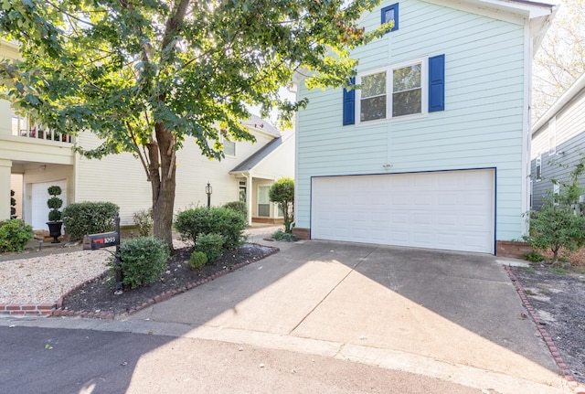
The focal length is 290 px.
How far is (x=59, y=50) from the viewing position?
4441mm

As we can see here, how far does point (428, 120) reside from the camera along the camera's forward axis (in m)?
8.04

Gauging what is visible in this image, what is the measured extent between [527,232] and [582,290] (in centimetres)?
233

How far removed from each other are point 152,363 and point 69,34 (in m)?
6.36

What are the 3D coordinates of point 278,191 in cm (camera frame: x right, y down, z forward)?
(-60, -23, 1252)

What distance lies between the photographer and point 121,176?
11422mm

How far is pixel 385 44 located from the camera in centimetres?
873

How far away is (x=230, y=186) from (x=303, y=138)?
7191mm

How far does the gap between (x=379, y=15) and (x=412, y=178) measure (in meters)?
5.13

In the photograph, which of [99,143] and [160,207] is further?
[99,143]

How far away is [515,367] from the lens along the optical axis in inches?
109

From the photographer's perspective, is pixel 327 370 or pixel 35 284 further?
pixel 35 284

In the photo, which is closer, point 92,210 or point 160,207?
point 160,207

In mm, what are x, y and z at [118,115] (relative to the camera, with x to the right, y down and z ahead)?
(-2969, -1387, 5016)

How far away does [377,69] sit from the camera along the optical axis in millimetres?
8781

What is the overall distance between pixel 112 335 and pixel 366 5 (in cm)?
707

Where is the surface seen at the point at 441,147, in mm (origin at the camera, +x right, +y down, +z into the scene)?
(3982, -1315, 7840)

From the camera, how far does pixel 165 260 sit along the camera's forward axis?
16.6ft

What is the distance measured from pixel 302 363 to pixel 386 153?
6938 millimetres

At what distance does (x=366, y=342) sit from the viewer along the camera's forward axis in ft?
10.8

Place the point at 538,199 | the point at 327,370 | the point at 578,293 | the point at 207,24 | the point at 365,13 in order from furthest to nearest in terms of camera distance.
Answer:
the point at 538,199 → the point at 365,13 → the point at 207,24 → the point at 578,293 → the point at 327,370

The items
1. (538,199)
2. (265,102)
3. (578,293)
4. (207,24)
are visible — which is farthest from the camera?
(538,199)

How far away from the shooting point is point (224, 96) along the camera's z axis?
6219 mm
